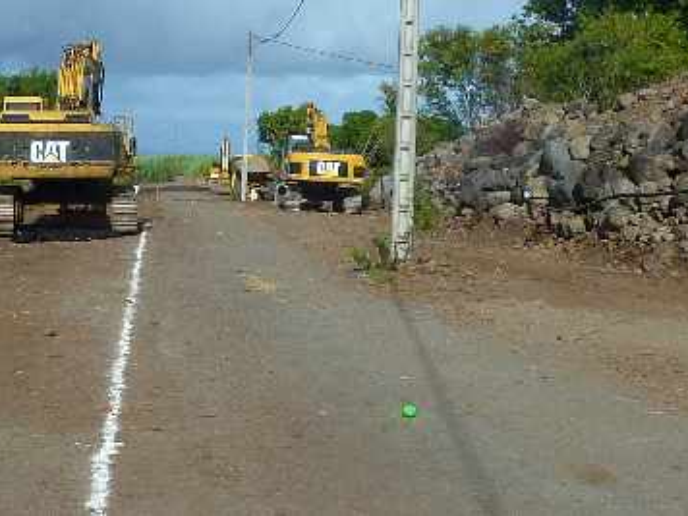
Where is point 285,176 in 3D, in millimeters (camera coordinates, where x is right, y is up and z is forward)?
(-1519, 2085, 37752)

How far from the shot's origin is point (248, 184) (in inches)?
1865

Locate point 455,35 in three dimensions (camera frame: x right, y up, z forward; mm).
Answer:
(4185, 8391, 55700)

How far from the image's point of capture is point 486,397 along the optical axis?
31.7 feet

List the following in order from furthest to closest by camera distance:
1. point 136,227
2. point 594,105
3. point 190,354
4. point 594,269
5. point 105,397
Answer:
point 594,105 > point 136,227 > point 594,269 > point 190,354 > point 105,397

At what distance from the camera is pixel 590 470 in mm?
7530

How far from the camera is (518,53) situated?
52672 mm

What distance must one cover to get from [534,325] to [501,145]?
1961 cm

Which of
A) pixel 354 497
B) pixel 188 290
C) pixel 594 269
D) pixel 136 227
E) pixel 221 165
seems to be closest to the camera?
pixel 354 497

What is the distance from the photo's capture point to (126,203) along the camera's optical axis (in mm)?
24347

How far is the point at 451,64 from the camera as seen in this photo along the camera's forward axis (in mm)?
55162

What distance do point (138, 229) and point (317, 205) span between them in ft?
42.0

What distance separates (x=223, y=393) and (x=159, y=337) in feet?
8.63

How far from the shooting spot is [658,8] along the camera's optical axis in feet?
153

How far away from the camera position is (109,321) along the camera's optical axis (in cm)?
1293

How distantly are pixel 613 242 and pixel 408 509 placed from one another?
50.5 ft

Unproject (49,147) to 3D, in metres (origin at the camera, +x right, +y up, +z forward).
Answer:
(-4.62, 1.73, 22.92)

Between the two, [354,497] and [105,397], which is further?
[105,397]

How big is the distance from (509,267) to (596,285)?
84.2 inches

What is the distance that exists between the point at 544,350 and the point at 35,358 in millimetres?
4028

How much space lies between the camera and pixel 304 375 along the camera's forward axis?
10.3 metres

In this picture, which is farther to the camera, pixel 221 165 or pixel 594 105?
pixel 221 165

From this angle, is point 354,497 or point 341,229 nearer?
point 354,497
